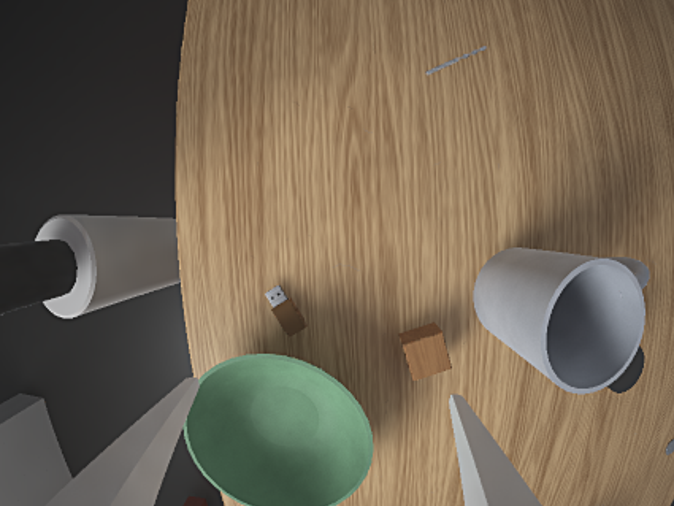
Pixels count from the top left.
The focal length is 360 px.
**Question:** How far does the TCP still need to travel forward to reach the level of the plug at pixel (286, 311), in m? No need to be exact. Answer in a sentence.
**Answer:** The gripper's remaining advance to be level with the plug at pixel (286, 311) is 0.14 metres.

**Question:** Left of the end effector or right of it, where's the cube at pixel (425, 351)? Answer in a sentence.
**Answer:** With the gripper as reference, the cube at pixel (425, 351) sits to the right.

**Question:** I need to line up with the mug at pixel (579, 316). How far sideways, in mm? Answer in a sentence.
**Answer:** With respect to the gripper tips, the lateral displacement of the mug at pixel (579, 316) is 161 millimetres right.

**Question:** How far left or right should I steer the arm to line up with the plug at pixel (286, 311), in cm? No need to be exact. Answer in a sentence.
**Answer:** Lining my fingers up with the plug at pixel (286, 311) takes a sideways move of 4 centimetres left.

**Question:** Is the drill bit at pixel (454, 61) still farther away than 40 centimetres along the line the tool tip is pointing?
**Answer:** no

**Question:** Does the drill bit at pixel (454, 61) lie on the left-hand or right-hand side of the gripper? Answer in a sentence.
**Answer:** Relative to the gripper, the drill bit at pixel (454, 61) is on the right.

